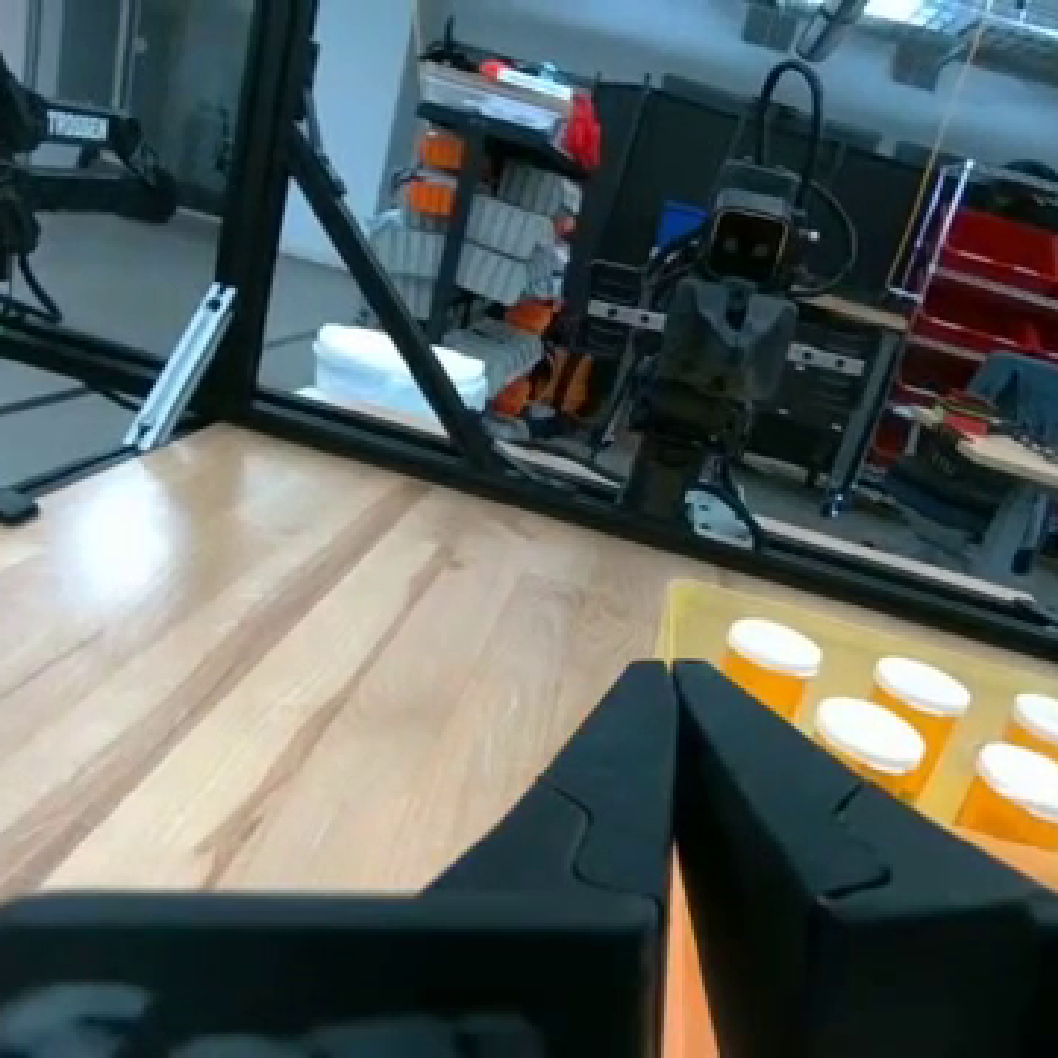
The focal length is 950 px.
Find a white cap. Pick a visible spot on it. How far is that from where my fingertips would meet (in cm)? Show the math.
Where the fingertips would meet: at (664, 696), depth ≈ 10.9 cm
White cap: at (871, 736), depth ≈ 39.2 cm
Ahead = object depth - fingertip depth = 39.2 - 10.9 = 28.3 cm
Right of the fingertips ≈ 11.3 cm
Down from the fingertips ≈ 6.5 cm
Total distance = √(ahead² + right² + down²) = √(28.3² + 11.3² + 6.5²) = 31.2 cm
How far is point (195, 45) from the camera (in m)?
4.740
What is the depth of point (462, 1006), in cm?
3.6
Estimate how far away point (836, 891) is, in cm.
5.8
